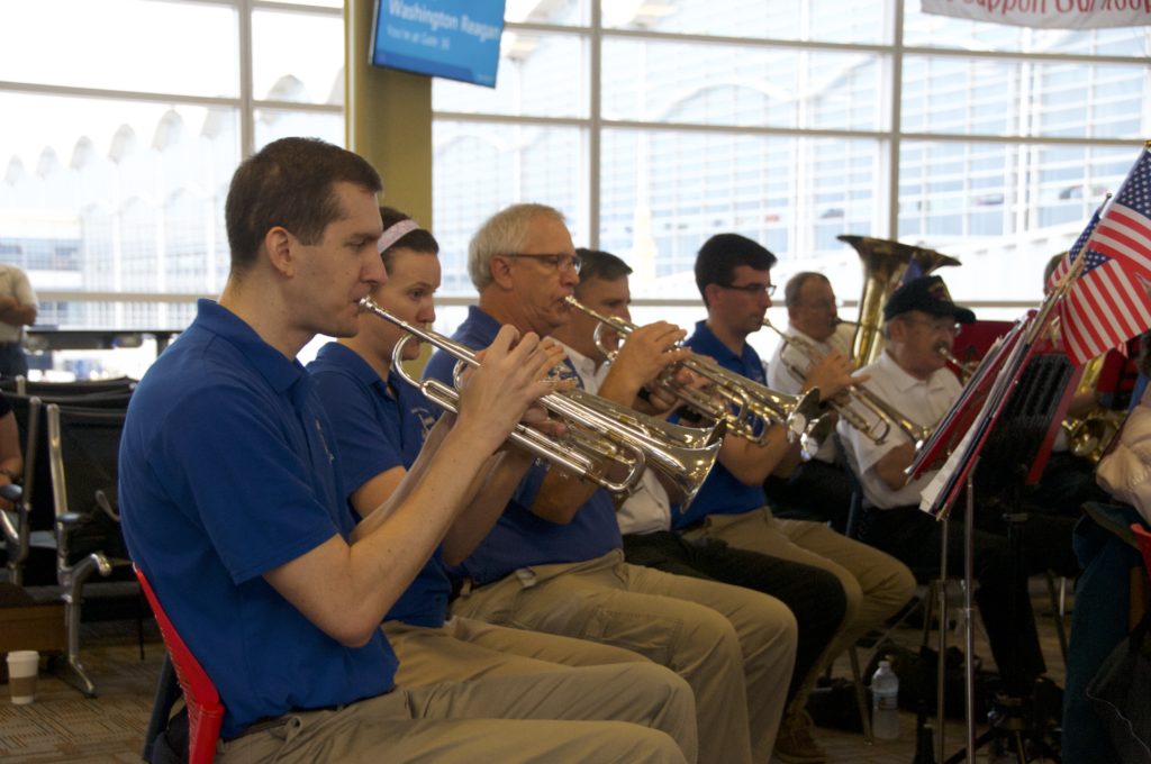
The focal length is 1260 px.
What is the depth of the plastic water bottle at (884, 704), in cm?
428.1
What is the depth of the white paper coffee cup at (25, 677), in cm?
455.5
